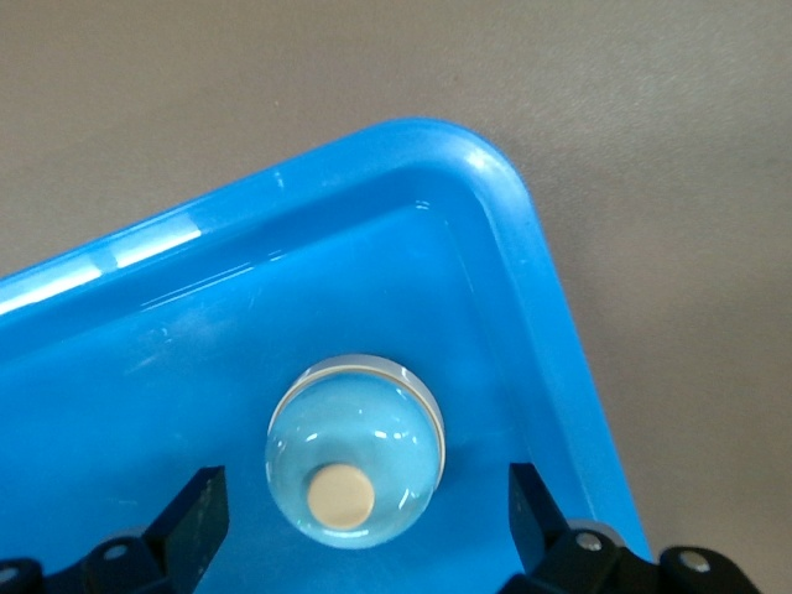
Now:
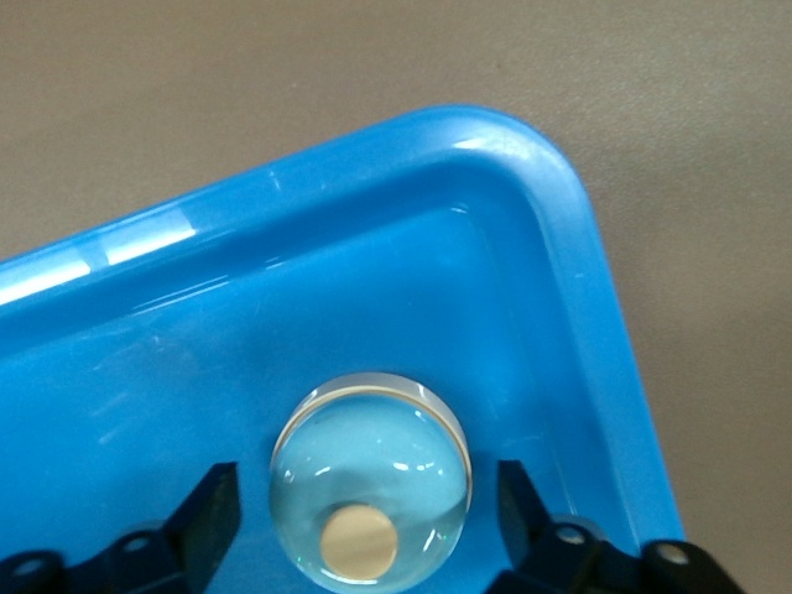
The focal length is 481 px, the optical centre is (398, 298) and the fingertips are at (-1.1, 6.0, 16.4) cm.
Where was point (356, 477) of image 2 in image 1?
[339, 442]
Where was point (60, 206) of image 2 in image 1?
[76, 217]
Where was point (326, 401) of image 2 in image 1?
[314, 379]
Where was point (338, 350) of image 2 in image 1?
[326, 335]
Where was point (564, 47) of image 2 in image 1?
[513, 60]
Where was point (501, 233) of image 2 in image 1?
[463, 227]
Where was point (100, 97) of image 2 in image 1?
[108, 120]
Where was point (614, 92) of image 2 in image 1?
[559, 97]
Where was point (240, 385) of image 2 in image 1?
[240, 369]
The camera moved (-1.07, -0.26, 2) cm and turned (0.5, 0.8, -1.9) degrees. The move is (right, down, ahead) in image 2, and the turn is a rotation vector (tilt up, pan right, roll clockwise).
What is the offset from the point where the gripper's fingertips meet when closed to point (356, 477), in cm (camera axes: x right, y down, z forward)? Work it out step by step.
In image 1: (339, 442)
Lens distortion: small
With the camera's turn undone = (339, 442) rotated by (-0.5, -0.8, 1.9) degrees = (327, 445)
Parallax in y = 445 - 477 = -32 px
Pixels from centre = 445 - 298 = 147 px
Depth = (focal length * move down - pixels from centre * move ahead) / parallax = (481 * (-0.26) - 147 * 2) / (-32) = (-125.06 - 294) / (-32) = -419.06 / (-32) = 13.1 cm
Right of the camera = (x - centre x) * depth / focal length = (356 - 398) * 13.1 / 481 = -1.1 cm
Down from the camera = (y - centre y) * depth / focal length = (477 - 298) * 13.1 / 481 = 4.9 cm
From the fingertips = (right, down, depth) - fingertips = (-1.1, 4.9, 13.1) - (-1.1, 6.0, 16.4) = (0.0, -1.1, -3.3) cm
Would the fingertips close on that exact spot? maybe
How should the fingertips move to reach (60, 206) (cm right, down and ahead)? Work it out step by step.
In image 1: (76, 217)
Lens distortion: small, but the parallax is too slight for a reliable depth
Depth ~ 15.8 cm
Right of the camera ~ -11.3 cm
Down from the camera ~ -3.1 cm
From the fingertips = (right, down, depth) - fingertips = (-11.3, -3.1, 15.8) - (-1.1, 6.0, 16.4) = (-10.2, -9.1, -0.6) cm
Would the fingertips close on that exact spot? no
